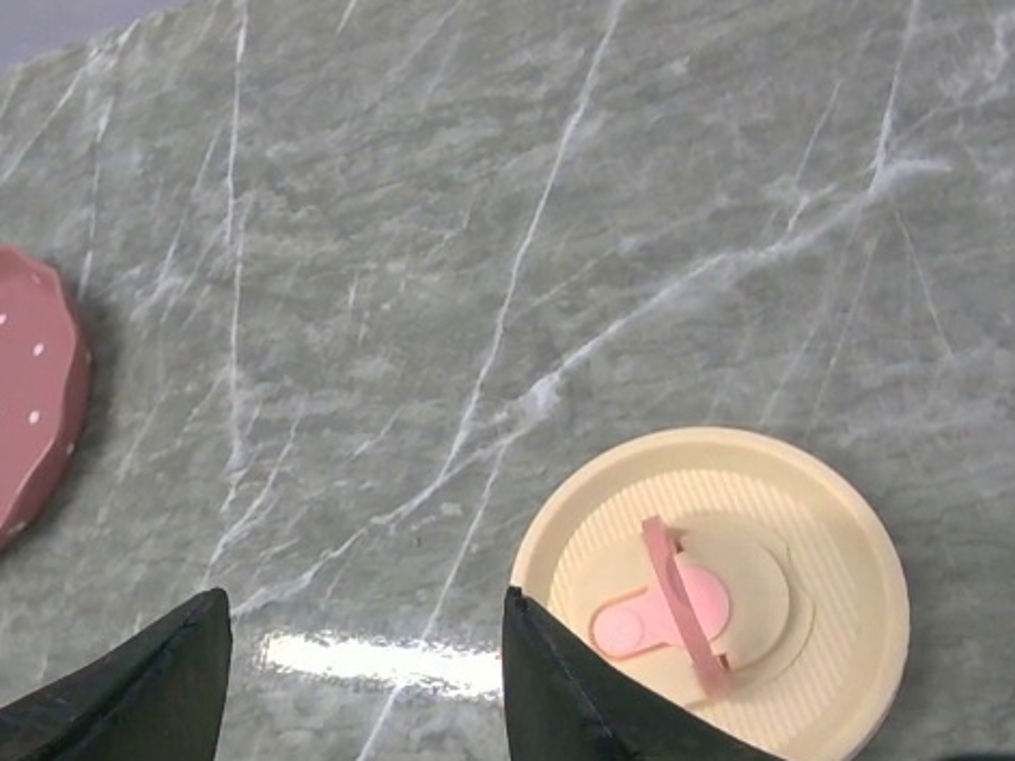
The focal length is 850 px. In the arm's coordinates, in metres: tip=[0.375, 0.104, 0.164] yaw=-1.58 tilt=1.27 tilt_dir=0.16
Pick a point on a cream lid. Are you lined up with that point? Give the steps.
Cream lid: at (716, 600)
Spot straight below the gripper: (598, 710)
Offset right in the image: about 0.044 m
Offset up in the image: about 0.027 m
Image right, in the arm's axes = (cos(yaw), sin(yaw)) = (cos(-1.58), sin(-1.58)) = (-0.009, -1.000)
Image up, in the arm's axes = (-sin(yaw), cos(yaw)) = (1.000, -0.009)
Move = offset right * image right + offset up * image up = 0.044 * (-0.009, -1.000) + 0.027 * (1.000, -0.009) = (0.027, -0.044) m
New position = tip + move = (0.375, 0.104) + (0.027, -0.044) = (0.402, 0.060) m
Length of the move = sqrt(0.027^2 + (-0.044)^2) = 0.052 m
Lined up (within 0.02 m)? 0.052 >= 0.02, so no
